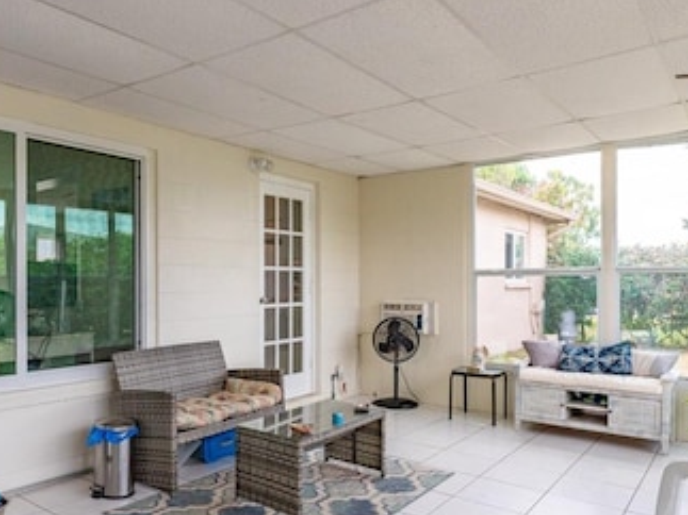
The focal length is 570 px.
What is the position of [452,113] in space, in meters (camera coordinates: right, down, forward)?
(0.77, -1.06, 4.38)

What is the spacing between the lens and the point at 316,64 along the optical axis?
330 cm

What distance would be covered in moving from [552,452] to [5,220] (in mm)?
4452

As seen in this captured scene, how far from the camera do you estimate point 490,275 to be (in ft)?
20.1

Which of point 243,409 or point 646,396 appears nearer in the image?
point 243,409

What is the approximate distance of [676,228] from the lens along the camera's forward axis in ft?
17.4

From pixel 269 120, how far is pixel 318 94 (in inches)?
27.4

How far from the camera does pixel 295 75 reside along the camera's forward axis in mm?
3452

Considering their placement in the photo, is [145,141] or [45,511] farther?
[145,141]

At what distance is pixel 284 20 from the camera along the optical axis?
2735mm

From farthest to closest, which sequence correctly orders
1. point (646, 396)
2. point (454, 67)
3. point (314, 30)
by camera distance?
point (646, 396) > point (454, 67) > point (314, 30)

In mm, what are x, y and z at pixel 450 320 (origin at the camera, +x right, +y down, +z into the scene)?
(1087, 679, 6227)

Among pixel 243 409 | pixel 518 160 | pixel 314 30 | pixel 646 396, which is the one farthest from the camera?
pixel 518 160

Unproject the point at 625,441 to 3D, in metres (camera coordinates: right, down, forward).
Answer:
(2.37, 1.59, 5.16)

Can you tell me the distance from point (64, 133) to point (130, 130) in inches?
21.6

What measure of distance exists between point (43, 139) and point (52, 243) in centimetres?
71

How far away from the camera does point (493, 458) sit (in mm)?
4478

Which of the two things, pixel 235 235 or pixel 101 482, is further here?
pixel 235 235

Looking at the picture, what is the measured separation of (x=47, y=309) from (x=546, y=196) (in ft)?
15.3

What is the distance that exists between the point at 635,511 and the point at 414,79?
2923 mm

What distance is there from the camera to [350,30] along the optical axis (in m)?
2.90

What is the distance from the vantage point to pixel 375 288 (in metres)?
6.76

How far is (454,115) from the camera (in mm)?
4434
